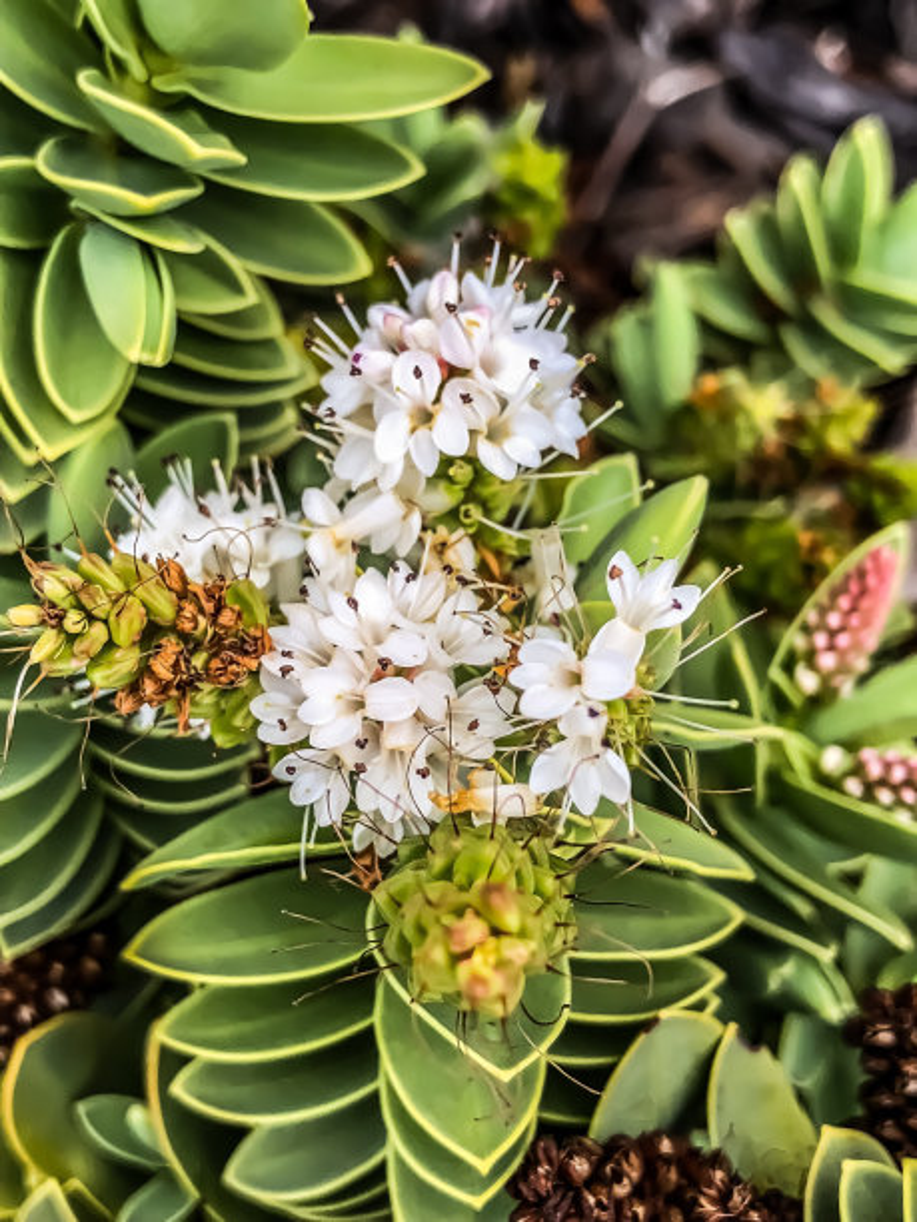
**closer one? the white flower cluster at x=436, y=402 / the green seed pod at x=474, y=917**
green seed pod

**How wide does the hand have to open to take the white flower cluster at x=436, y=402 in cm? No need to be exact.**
2

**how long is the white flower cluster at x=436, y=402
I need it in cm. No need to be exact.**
3

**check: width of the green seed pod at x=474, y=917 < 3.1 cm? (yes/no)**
Yes.

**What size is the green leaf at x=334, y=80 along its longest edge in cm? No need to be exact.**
3

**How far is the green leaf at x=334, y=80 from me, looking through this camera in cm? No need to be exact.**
17

